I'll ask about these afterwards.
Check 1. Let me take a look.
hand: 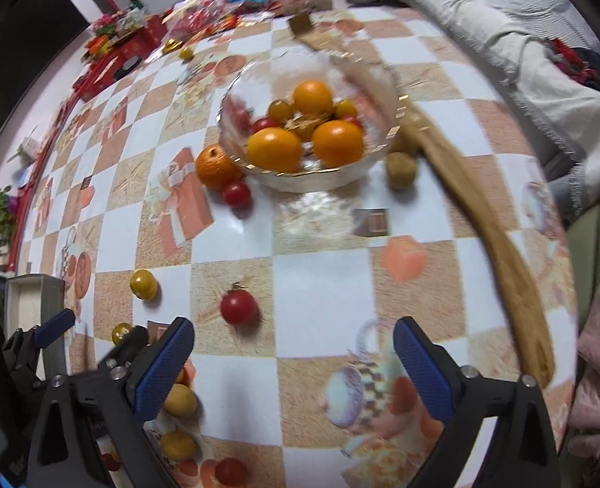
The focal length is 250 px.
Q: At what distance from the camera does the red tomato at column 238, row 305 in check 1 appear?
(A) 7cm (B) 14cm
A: B
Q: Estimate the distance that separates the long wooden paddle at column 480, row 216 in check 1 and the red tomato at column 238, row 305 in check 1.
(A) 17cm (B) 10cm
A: A
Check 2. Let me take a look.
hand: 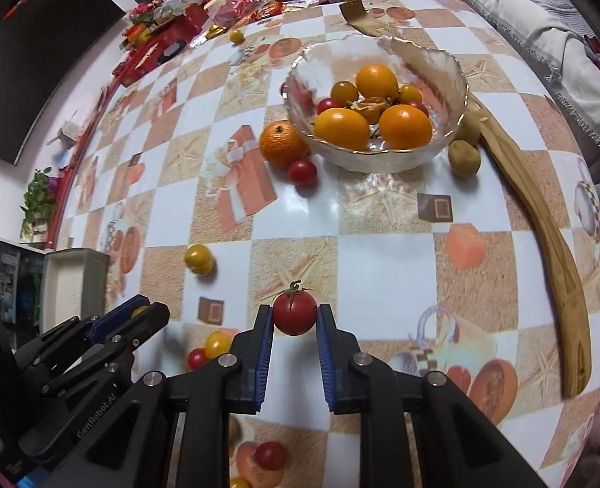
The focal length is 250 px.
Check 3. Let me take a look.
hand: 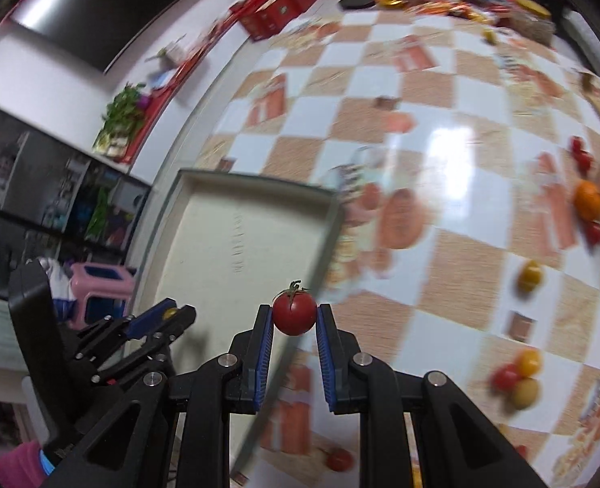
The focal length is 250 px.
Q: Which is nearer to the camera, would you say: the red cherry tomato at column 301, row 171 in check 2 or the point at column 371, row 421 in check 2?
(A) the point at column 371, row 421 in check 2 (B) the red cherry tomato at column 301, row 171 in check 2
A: A
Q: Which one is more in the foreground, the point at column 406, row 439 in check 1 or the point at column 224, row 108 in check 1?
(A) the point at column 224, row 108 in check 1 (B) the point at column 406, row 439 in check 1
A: B
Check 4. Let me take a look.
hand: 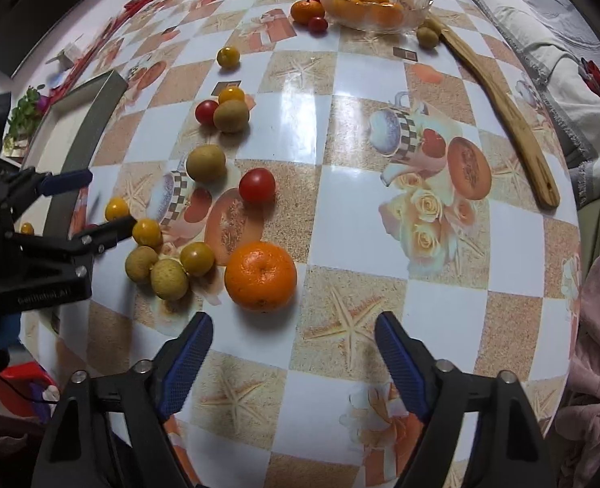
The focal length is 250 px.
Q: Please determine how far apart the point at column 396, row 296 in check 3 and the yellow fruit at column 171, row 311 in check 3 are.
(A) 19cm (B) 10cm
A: A
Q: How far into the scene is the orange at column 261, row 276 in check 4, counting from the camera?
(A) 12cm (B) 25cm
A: A
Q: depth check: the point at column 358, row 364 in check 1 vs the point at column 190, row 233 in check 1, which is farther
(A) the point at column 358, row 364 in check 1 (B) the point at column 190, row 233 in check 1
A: B
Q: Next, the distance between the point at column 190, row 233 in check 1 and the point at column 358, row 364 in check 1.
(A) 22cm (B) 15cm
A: B
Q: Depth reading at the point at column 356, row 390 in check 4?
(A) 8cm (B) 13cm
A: B
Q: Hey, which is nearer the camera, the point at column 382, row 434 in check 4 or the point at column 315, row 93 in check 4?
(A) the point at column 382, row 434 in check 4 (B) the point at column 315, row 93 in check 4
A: A
